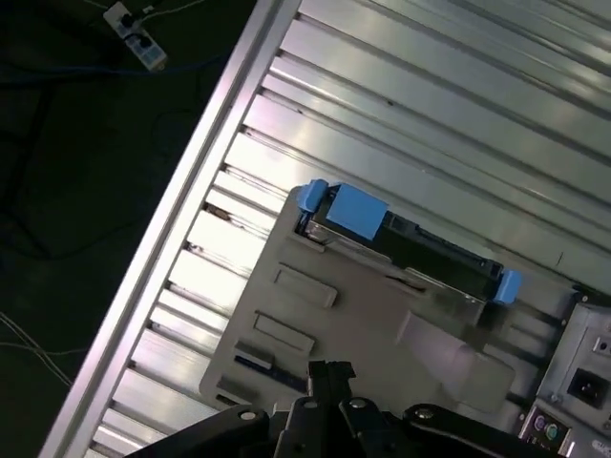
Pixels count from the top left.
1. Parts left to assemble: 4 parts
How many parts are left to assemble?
4 parts
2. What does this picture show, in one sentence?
A black gripper is over a grey plate holding a black part with blue pieces, on a ridged metal table above a dark floor.
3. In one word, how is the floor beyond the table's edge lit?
Dimly
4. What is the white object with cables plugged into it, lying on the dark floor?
A power strip
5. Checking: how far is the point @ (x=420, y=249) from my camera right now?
approximately 19.2cm
